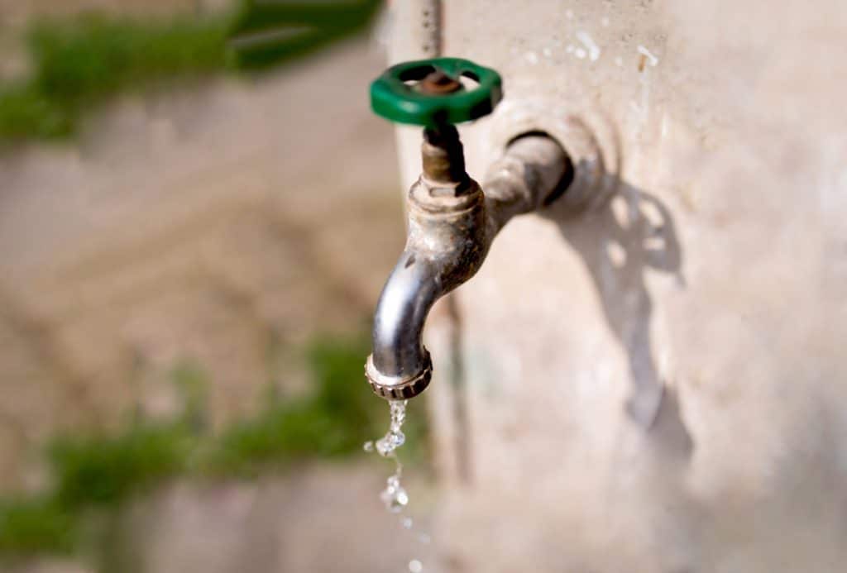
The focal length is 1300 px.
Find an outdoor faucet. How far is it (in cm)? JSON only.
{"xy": [449, 207], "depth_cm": 54.6}
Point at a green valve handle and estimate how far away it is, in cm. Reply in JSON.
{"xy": [436, 92], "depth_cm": 51.9}
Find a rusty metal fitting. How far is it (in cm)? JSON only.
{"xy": [398, 383], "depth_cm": 54.7}
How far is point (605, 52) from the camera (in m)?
0.604
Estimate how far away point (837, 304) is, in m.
0.586
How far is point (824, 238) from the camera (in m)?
0.577
